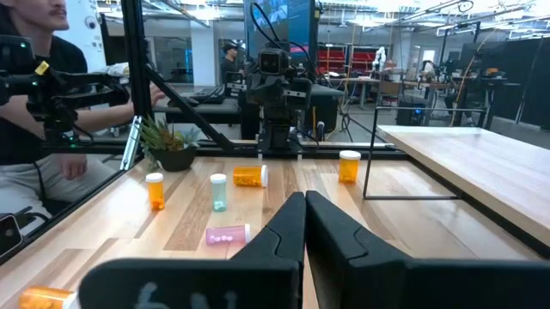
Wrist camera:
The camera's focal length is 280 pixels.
Input: The small pink bottle at 234,234 — how much sideways and how much up or down to line up? (in inches) Tell me briefly.
Output: 3 inches to the left and 8 inches down, roughly.
Input: What's the distance from my viewpoint to the small pink bottle at 234,234? (in inches) Tell me briefly.
Output: Estimated at 17 inches.
